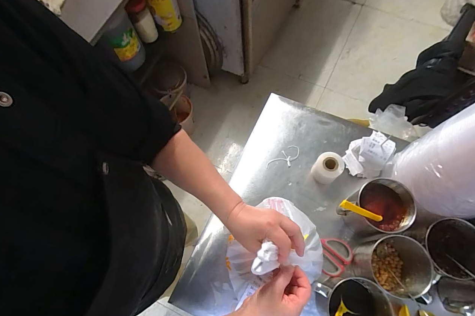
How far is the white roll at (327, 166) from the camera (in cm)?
58.8
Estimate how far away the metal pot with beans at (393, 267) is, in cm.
49.5
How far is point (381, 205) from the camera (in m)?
0.47
